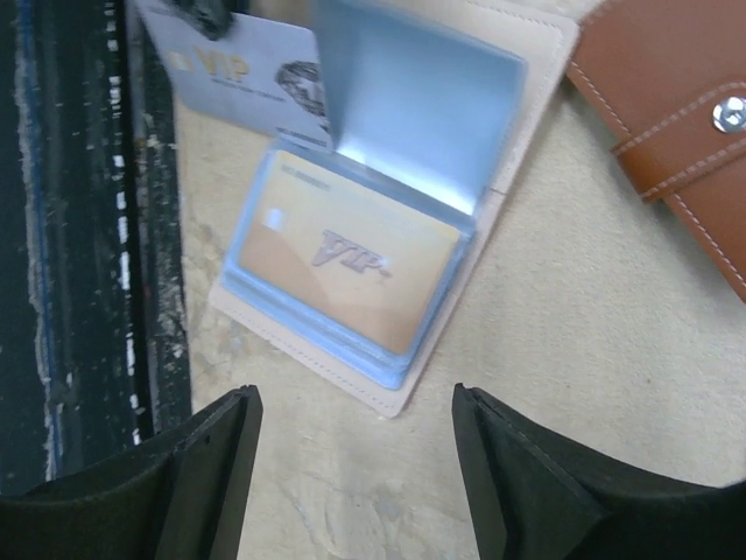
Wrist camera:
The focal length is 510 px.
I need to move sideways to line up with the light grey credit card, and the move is 0.044 meters to the left.
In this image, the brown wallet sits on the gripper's right.
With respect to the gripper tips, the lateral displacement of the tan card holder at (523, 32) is 0.060 meters to the right.
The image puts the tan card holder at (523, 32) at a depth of 0.183 meters.
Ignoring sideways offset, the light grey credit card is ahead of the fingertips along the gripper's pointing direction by 0.116 meters.
